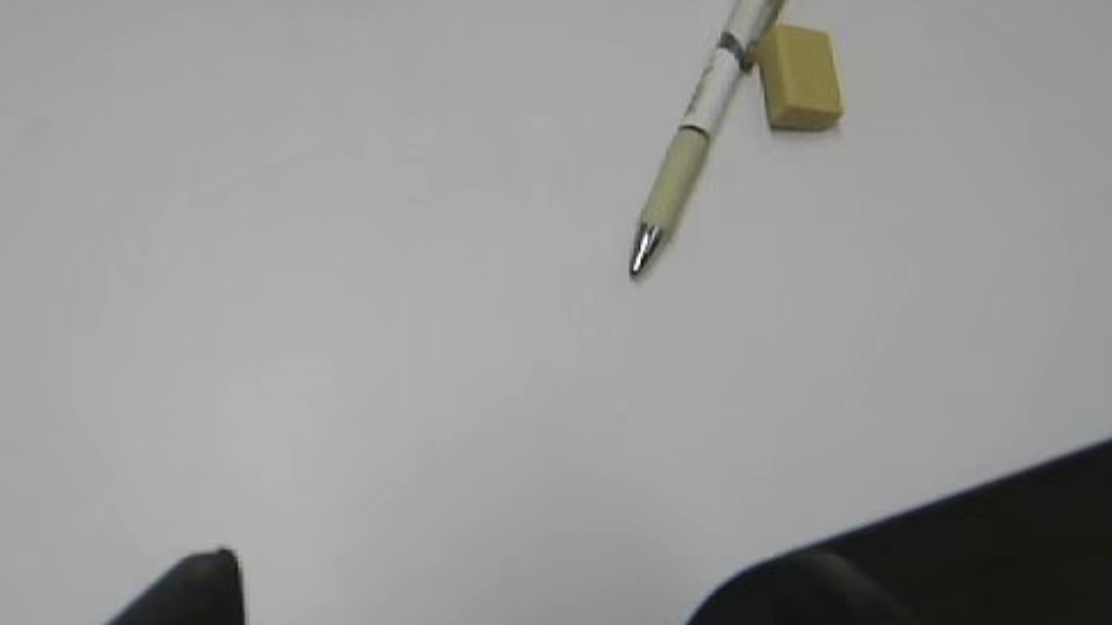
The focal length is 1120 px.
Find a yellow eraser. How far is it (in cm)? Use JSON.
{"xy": [797, 65], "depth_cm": 36.7}
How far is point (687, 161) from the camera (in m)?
0.359
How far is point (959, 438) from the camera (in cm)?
33.4
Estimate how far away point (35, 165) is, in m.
0.366
